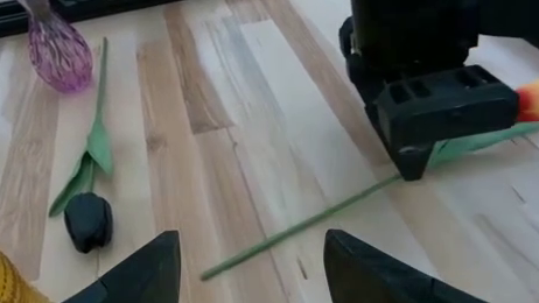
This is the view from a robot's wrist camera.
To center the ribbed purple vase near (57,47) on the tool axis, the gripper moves 17.2 cm to the left and 5.3 cm up.
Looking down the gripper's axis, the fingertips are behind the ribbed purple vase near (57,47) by 30.8 cm.
